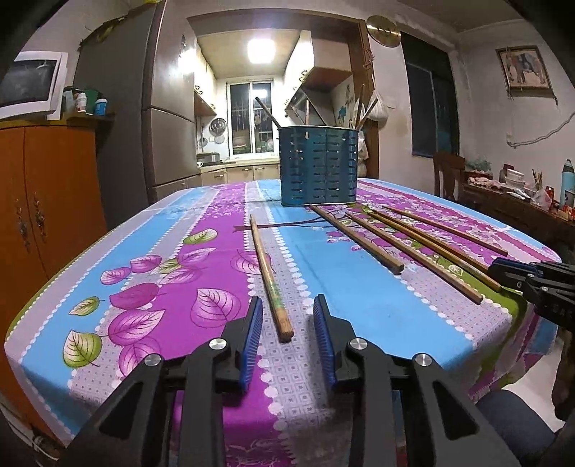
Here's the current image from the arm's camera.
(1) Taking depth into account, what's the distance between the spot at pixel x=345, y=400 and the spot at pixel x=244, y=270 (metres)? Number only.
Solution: 0.13
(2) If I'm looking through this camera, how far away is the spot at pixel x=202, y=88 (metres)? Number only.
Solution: 1.98
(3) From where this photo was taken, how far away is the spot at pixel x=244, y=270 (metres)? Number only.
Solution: 0.18
